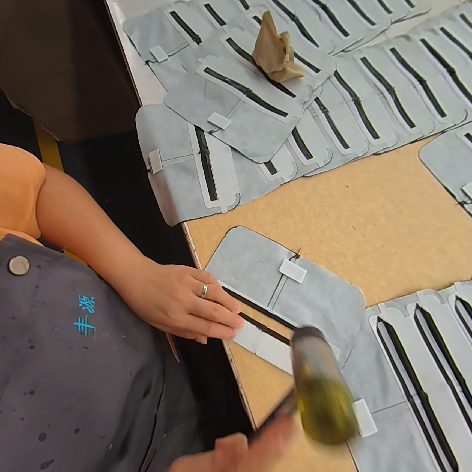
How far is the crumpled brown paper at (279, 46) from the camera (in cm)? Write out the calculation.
Edge pixels: (264, 12), (292, 79)
Actual size ≈ 11.0 cm
Size in the image = √((292 − 264)² + (79 − 12)²) = 73 px
Focal length ≈ 220 px
Distance = focal length × actual size ÷ size in the image = 220 × 11.0 ÷ 73 = 33.2 cm
